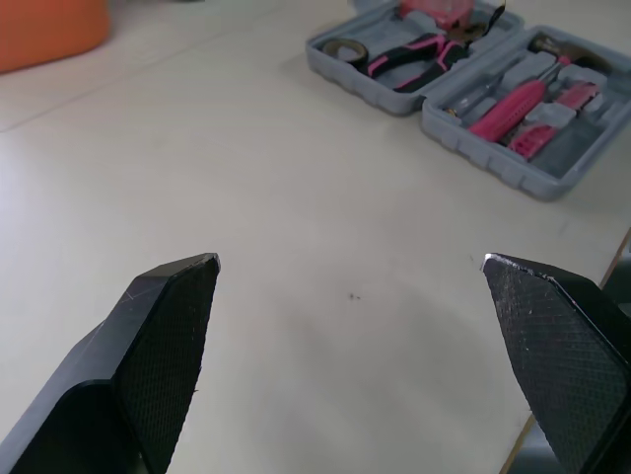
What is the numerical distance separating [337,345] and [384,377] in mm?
28

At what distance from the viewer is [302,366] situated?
19.0cm

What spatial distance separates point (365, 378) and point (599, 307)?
0.14 metres

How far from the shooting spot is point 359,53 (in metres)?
0.35

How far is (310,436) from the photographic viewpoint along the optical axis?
17.0 centimetres

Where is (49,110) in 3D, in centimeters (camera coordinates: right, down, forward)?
(-22.4, -10.5, 32.1)

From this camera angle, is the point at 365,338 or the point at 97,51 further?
the point at 97,51

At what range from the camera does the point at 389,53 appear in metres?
0.34

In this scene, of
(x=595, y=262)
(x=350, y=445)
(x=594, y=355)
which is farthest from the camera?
(x=595, y=262)

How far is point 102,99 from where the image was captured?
1.084ft

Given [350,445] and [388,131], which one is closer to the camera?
[350,445]

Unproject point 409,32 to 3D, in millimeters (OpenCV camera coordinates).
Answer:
(89, -197, 374)

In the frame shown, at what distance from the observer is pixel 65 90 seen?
0.34 m

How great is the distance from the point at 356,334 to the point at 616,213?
0.20m

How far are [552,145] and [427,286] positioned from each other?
0.15 metres

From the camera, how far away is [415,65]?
340mm

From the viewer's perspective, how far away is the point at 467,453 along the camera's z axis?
17.1cm

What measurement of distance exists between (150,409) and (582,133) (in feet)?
1.10

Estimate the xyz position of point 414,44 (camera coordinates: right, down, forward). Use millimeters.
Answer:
(87, -171, 346)

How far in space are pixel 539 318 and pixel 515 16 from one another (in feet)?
1.36

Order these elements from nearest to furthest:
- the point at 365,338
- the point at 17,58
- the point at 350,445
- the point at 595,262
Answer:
the point at 350,445
the point at 365,338
the point at 595,262
the point at 17,58

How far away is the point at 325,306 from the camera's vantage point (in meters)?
0.21

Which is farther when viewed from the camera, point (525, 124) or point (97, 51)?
point (97, 51)
